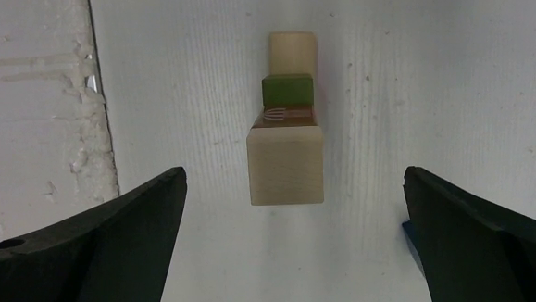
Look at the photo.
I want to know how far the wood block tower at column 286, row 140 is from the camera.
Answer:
about 5.8 inches
